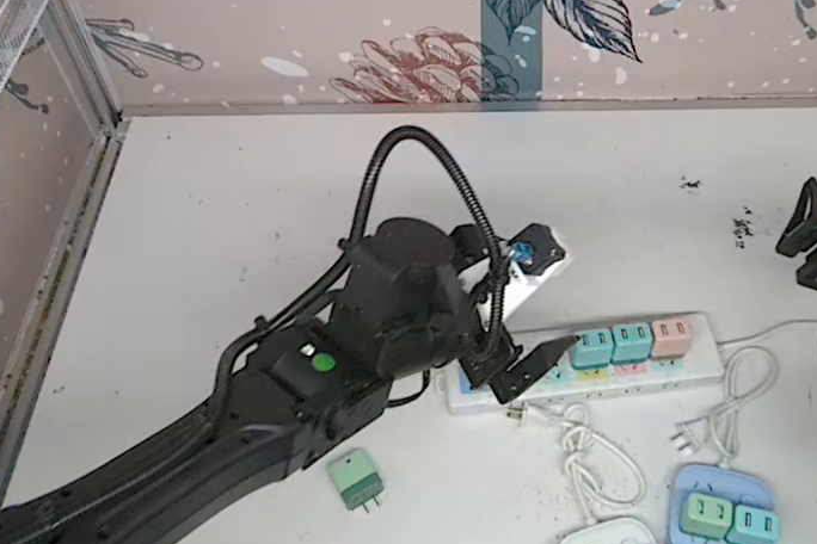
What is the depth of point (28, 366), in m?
1.04
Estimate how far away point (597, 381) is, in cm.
93.3
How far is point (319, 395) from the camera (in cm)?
56.2
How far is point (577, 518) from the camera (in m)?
0.86
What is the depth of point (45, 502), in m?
0.45
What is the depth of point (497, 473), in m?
0.90
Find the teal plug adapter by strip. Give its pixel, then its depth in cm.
(756, 529), 78.7 cm
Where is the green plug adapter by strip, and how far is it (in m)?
(704, 514), 0.797 m
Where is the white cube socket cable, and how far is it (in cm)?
(596, 463), 89.7 cm
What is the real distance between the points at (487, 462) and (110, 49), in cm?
76.7
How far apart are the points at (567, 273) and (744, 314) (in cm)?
42.8
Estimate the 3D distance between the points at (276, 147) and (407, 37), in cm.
23.7
